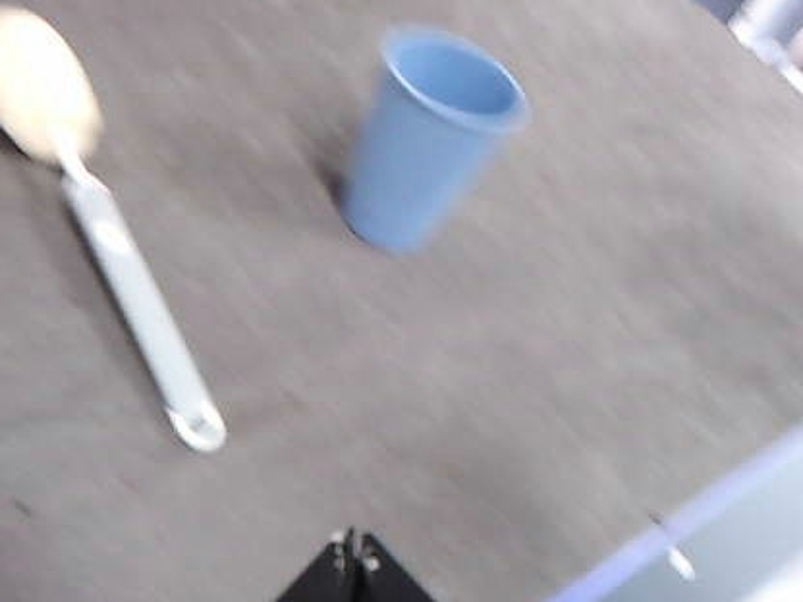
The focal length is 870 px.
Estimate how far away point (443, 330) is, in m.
0.500
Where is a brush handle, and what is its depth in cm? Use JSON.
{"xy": [195, 419], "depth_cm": 39.6}
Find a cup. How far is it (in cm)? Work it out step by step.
Position in the image: (419, 163)
Opposite edges: (343, 215), (480, 50)
Span in pixels = √((480 − 343)² + (215 − 50)²) = 214 px
Real span ≈ 12.1 cm
Distance = focal length × real span / span in pixels = 870 × 12.1 / 214 = 49.2 cm
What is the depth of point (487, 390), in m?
0.483
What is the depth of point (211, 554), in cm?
36.4
